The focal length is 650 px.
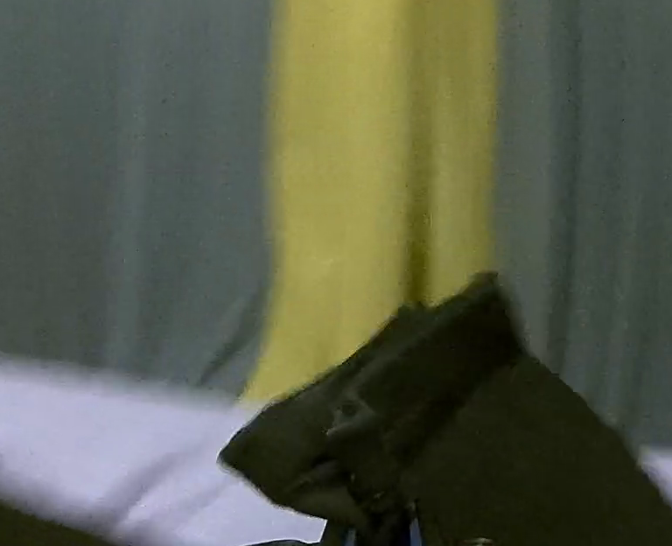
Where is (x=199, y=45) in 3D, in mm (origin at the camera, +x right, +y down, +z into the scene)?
(-247, -416, 1130)

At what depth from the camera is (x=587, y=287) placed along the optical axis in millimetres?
1085

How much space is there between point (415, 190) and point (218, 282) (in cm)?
38.7

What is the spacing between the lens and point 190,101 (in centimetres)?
115.3

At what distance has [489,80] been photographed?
1.05 metres

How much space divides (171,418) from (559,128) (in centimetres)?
79.2

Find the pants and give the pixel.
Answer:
(415,400)

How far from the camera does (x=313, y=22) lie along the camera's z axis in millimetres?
1037

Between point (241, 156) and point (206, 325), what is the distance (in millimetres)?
319

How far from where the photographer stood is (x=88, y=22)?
1220mm

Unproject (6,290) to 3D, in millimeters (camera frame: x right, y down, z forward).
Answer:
(-785, 19, 1438)

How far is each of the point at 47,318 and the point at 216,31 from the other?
0.74m

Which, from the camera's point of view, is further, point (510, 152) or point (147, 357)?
point (147, 357)

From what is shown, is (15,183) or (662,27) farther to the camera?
(15,183)

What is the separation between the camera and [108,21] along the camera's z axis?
3.941 ft

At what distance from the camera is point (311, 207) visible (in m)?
1.07

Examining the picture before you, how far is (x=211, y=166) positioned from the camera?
1.15m

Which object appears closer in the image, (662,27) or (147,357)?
(662,27)
